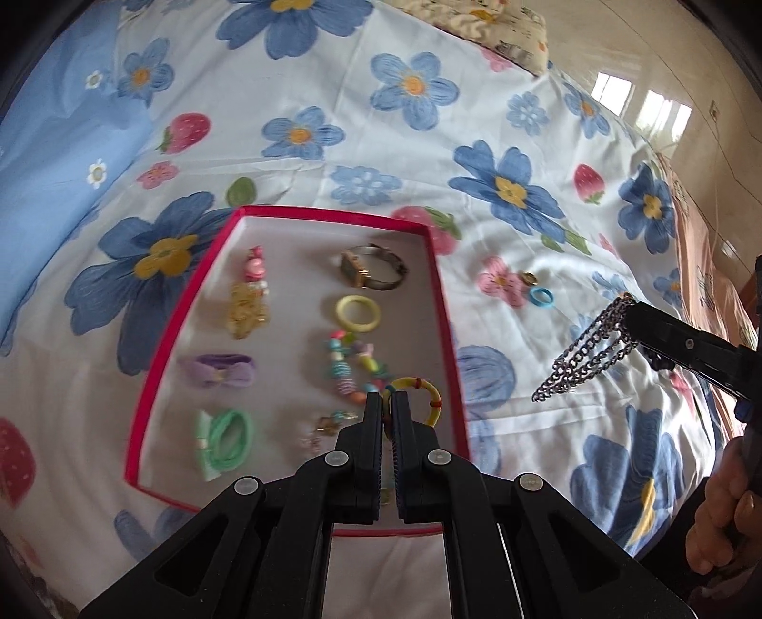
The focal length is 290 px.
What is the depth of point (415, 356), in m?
0.233
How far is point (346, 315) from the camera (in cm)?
24.7
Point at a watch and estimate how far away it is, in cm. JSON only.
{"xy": [355, 272], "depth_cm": 25.9}
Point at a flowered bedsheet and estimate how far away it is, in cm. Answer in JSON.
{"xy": [329, 104], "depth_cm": 41.1}
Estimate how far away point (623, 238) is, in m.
0.596
